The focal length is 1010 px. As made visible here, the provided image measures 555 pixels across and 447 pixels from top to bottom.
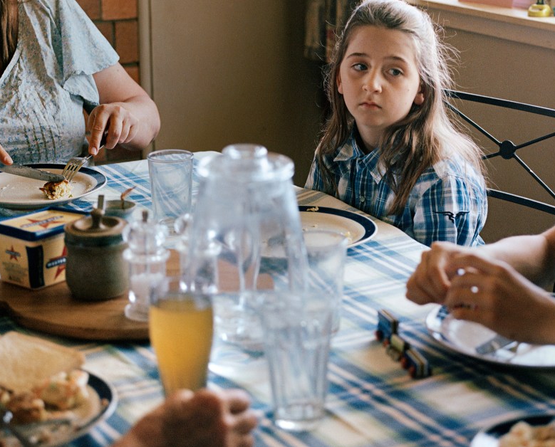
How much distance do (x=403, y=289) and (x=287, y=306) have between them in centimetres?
48

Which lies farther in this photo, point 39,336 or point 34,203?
point 34,203

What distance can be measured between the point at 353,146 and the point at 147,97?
724 mm

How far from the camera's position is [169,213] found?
176 cm

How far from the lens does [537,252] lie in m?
1.66

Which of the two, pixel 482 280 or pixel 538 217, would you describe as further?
pixel 538 217

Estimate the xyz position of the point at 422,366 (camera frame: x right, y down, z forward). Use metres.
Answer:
(0.18, 0.18, 1.26)

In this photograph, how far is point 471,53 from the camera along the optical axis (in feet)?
10.5

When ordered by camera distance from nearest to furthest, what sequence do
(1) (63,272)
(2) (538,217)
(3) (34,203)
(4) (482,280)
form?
(4) (482,280)
(1) (63,272)
(3) (34,203)
(2) (538,217)

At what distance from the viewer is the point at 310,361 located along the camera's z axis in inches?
44.4

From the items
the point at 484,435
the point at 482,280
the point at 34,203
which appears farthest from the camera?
the point at 34,203

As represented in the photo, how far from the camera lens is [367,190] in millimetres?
2154

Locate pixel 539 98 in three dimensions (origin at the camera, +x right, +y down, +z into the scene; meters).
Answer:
(0.77, -0.37, 2.95)

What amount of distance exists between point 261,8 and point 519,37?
111 cm

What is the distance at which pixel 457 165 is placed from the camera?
2081 mm

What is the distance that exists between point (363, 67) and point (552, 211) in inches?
20.1

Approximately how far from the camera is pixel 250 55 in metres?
3.76

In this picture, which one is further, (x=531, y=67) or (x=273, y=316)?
(x=531, y=67)

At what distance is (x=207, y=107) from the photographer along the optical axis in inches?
147

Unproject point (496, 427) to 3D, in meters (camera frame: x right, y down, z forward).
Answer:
(0.24, 0.22, 1.09)

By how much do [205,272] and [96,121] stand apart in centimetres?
117

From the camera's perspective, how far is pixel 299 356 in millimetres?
1126

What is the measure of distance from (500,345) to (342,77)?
99 centimetres
